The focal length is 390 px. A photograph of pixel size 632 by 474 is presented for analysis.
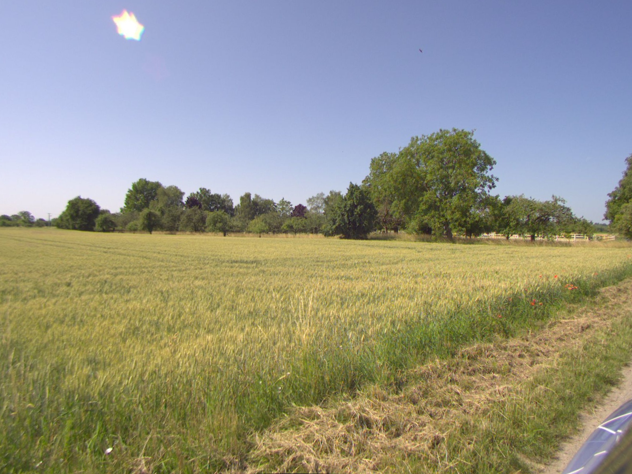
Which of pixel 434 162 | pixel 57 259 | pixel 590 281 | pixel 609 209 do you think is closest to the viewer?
pixel 590 281

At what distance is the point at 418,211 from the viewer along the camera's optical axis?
5155 cm

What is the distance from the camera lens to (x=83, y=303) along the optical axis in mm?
6714

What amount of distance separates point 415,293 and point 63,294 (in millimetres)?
7431

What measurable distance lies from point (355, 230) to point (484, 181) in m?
18.7

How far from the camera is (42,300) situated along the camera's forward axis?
6922mm

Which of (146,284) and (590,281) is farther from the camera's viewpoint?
(590,281)

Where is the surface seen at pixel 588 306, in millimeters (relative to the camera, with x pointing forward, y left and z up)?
(7978, -5321, -1311)

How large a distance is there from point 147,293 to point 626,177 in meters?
79.9

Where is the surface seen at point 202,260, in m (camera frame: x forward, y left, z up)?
(17.86, 5.27, -1.02)

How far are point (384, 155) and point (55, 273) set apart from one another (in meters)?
62.0

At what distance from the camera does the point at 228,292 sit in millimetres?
7842

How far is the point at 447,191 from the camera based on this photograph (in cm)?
5216

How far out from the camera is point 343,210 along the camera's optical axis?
174ft

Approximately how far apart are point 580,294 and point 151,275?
36.1 ft

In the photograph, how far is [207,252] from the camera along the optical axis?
75.8 feet

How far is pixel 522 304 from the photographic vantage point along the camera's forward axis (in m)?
7.28

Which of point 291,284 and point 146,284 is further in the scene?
point 146,284

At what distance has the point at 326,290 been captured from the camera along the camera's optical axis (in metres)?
7.43

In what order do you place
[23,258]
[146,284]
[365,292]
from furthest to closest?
[23,258] > [146,284] > [365,292]

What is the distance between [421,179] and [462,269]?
133 ft

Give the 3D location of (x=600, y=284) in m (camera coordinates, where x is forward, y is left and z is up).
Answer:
(11.54, -8.02, -1.29)

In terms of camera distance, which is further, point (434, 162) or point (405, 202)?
point (405, 202)
